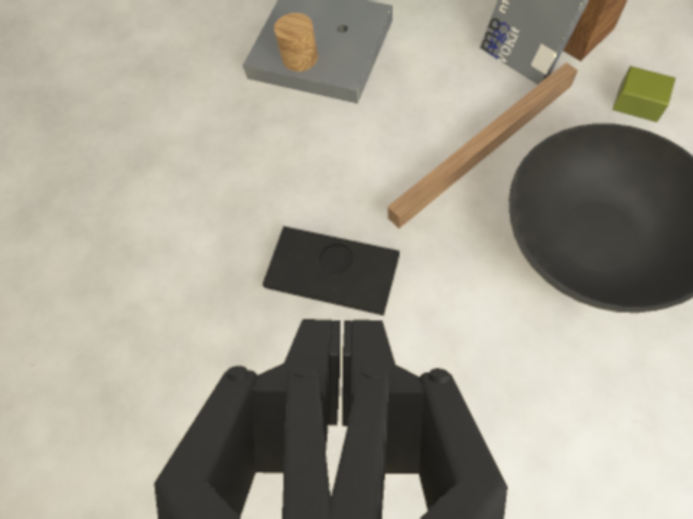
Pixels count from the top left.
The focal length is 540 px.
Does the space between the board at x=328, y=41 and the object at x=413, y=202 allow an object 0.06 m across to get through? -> yes
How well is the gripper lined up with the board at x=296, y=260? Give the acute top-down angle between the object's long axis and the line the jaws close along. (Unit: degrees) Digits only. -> 14
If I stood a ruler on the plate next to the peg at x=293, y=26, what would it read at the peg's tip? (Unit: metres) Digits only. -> 0.03
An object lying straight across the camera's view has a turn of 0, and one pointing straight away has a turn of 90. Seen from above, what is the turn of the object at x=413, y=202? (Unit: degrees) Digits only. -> 41
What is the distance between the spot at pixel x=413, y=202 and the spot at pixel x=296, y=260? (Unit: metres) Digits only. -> 0.10
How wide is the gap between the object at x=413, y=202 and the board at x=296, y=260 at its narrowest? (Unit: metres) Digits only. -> 0.02
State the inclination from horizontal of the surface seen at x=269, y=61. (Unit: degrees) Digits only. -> 0
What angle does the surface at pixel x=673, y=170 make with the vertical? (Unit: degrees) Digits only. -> 28
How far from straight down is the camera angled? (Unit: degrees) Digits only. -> 25
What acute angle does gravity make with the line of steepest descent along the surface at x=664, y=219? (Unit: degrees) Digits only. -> 55
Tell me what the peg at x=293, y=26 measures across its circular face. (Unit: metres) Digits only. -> 0.03
